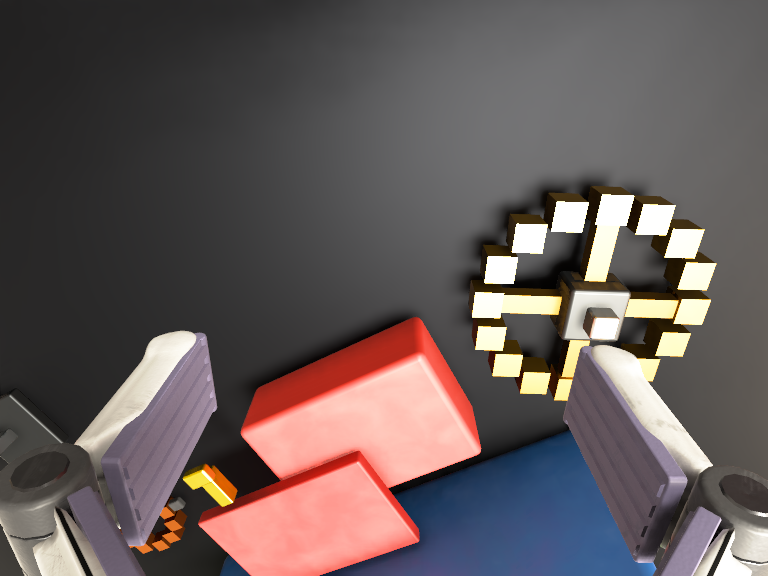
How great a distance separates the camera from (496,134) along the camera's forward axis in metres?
0.458

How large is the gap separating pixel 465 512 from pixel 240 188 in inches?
17.44

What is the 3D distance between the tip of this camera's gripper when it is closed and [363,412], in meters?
0.388

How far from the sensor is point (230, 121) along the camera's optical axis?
45.6 cm

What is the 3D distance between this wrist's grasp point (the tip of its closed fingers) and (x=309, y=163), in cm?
37.4

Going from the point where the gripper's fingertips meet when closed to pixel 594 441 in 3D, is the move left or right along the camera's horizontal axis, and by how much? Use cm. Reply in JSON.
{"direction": "right", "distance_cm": 4.8}

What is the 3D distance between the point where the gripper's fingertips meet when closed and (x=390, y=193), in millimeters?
369

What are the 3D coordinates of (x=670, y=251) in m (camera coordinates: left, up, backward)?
(-0.264, 0.034, -0.457)

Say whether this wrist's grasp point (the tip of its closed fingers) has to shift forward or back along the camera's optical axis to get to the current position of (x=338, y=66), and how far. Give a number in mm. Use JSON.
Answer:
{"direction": "forward", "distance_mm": 300}

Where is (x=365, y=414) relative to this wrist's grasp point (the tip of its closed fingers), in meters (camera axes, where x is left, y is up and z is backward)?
(0.021, -0.106, -0.374)

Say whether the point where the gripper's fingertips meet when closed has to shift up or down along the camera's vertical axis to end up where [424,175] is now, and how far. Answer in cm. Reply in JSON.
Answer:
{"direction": "up", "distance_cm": 13.2}

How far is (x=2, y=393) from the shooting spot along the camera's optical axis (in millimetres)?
605

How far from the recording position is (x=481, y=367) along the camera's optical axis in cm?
57.7

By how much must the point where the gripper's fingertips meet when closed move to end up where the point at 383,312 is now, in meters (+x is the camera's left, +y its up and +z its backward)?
(0.003, -0.003, -0.411)

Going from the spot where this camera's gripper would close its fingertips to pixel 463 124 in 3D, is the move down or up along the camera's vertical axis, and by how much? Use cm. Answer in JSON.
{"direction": "up", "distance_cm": 17.3}

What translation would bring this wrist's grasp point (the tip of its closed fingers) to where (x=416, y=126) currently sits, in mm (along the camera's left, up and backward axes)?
(-28, 172, -322)

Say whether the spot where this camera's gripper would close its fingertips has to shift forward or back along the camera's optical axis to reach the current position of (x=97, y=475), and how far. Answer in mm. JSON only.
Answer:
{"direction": "back", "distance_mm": 39}

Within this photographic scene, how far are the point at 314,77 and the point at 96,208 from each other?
0.843ft

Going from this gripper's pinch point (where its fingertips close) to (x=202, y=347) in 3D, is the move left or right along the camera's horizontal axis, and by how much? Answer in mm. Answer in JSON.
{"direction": "left", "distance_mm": 48}

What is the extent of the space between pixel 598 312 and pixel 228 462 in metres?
0.493
